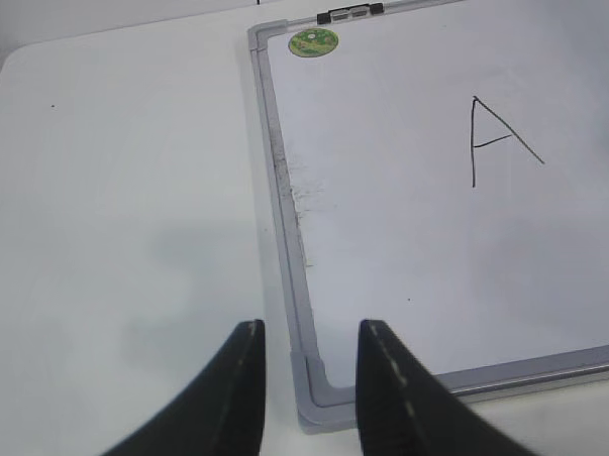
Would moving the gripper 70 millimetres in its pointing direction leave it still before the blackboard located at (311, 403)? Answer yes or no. Yes
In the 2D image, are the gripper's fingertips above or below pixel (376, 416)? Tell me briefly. The gripper's fingertips appear above pixel (376, 416) in the 2D image.
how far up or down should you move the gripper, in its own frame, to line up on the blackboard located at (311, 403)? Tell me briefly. Offset is 135 millimetres down.
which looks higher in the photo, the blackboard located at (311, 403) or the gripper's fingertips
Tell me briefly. The gripper's fingertips are higher in the photo.
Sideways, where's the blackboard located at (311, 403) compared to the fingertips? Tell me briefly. It comes to 3 millimetres to the right.
